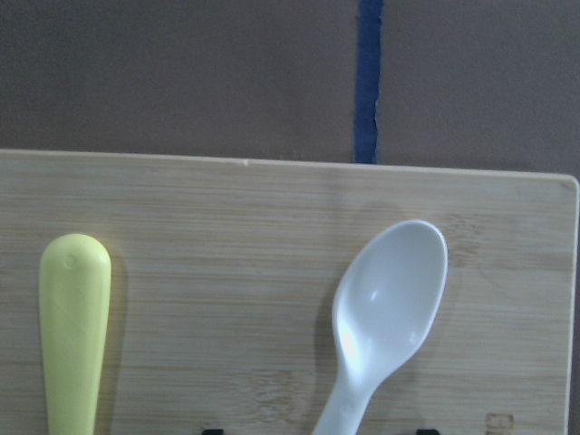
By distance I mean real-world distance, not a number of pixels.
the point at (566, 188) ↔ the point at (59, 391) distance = 187 mm.
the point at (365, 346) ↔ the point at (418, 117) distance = 88 mm.
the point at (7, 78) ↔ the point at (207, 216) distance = 95 mm.
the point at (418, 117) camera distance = 163 mm.
